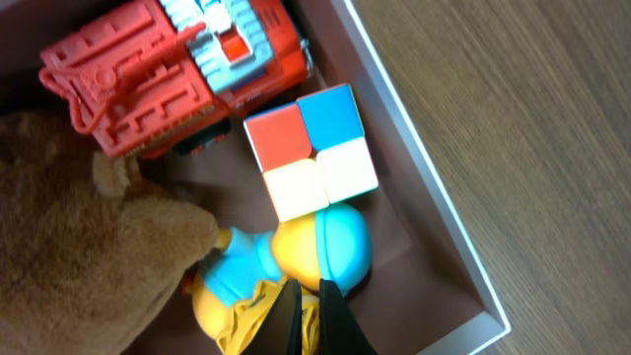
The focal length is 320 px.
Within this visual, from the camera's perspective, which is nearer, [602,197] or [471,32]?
[471,32]

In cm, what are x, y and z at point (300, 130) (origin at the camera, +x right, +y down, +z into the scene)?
(-0.5, -2.0, 14.0)

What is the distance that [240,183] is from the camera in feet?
0.63

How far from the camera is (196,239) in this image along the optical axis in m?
0.14

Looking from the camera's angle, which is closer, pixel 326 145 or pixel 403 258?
pixel 326 145

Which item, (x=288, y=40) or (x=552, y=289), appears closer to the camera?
(x=288, y=40)

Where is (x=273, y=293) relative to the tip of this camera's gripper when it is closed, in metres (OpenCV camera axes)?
(-0.018, 0.019, 0.053)

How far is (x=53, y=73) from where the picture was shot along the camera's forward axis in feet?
0.35

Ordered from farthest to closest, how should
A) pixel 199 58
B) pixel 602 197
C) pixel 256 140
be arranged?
pixel 602 197 → pixel 256 140 → pixel 199 58

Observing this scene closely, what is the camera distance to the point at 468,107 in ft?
0.66

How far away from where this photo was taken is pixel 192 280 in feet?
0.54

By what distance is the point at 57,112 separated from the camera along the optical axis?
13.0 cm

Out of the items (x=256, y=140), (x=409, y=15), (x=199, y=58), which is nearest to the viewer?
(x=199, y=58)

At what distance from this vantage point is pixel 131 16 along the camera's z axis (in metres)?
0.11

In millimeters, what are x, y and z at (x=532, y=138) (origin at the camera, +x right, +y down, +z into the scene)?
(145, -25, 209)

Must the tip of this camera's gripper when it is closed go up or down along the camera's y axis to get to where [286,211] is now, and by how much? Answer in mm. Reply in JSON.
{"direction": "up", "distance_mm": 19}

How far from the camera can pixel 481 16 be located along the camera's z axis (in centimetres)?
19.3

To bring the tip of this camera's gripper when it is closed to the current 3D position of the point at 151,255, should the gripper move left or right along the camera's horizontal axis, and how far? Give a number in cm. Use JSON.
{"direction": "left", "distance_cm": 6.2}

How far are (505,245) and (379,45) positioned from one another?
0.522ft

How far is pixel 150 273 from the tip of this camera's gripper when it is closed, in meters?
0.07

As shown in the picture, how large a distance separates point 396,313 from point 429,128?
4.37 inches

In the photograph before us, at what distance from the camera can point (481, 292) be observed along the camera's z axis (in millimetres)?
133

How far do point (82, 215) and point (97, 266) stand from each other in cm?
2.0

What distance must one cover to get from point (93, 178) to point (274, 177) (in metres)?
0.07

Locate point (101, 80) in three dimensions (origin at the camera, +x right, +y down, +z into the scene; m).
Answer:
(-0.073, -0.033, 0.109)

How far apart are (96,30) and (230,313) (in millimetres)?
128

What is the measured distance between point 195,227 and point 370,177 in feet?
0.26
